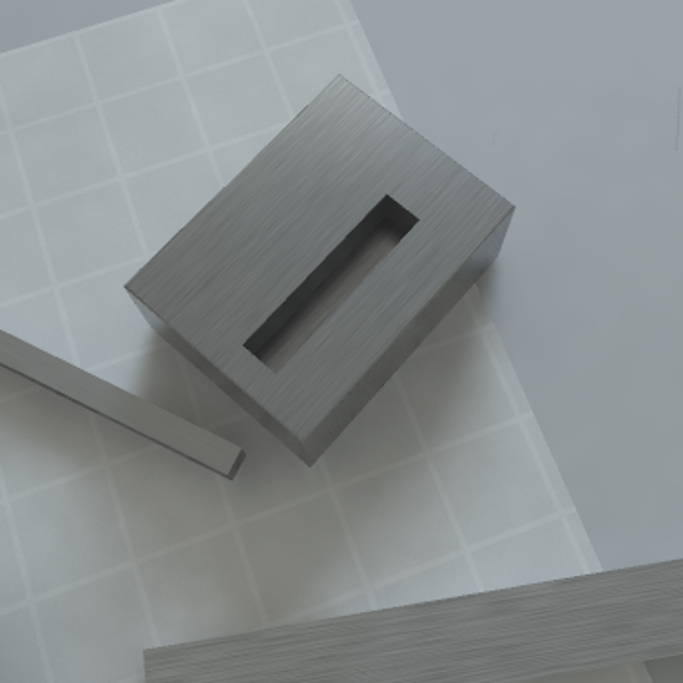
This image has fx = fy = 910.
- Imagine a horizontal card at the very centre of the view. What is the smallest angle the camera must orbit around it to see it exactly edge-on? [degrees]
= 72
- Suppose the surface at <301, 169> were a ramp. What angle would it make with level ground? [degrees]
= 0
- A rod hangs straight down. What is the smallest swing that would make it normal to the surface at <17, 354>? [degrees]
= 0
